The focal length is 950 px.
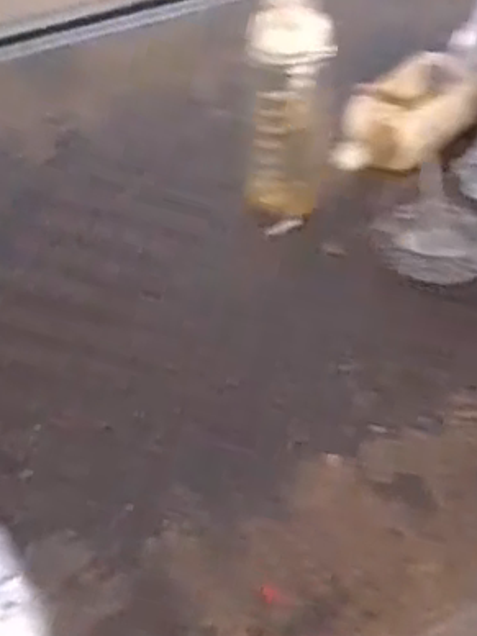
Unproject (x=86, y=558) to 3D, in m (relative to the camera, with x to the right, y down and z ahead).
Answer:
(-0.123, 0.193, 0.799)

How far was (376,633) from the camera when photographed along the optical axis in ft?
2.500

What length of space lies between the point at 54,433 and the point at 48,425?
0.035 feet

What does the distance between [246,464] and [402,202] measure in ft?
1.232

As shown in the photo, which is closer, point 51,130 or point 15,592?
point 15,592

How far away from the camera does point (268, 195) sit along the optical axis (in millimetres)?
1038

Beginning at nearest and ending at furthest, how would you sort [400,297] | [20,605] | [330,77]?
1. [20,605]
2. [400,297]
3. [330,77]

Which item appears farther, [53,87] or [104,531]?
[53,87]

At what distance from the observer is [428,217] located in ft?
3.423

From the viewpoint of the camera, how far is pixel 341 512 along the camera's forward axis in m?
0.815

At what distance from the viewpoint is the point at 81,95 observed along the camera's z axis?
4.076 ft

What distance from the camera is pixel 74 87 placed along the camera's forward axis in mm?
1242

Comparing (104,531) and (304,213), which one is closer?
(104,531)

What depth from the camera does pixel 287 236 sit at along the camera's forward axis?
1052 mm

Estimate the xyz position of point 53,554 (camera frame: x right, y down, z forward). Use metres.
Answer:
(-0.149, 0.190, 0.799)

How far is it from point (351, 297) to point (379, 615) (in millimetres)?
357

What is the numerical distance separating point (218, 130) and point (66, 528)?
0.636 meters

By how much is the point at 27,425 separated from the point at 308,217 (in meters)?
0.381

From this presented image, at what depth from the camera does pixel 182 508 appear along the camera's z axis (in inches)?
32.30

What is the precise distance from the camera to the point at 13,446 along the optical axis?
878 mm

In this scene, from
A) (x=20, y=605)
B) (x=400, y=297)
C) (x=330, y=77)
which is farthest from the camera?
(x=330, y=77)

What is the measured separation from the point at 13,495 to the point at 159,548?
0.139m

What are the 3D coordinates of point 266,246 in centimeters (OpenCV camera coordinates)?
(3.1, -7.9, 104.9)
